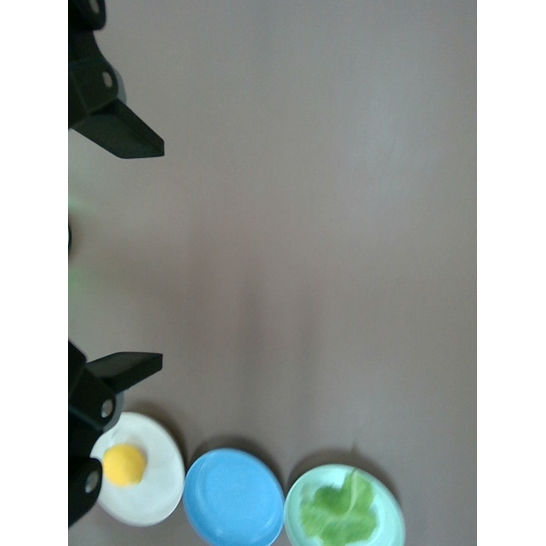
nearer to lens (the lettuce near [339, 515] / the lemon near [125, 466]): The lettuce.
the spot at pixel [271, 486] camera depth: 60.3 centimetres.
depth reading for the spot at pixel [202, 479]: 63.8 centimetres.
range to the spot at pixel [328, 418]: 58.3 centimetres.
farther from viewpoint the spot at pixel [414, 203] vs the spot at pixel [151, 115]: The spot at pixel [151, 115].
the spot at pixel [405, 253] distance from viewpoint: 53.7 centimetres.
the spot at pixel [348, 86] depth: 54.4 centimetres.
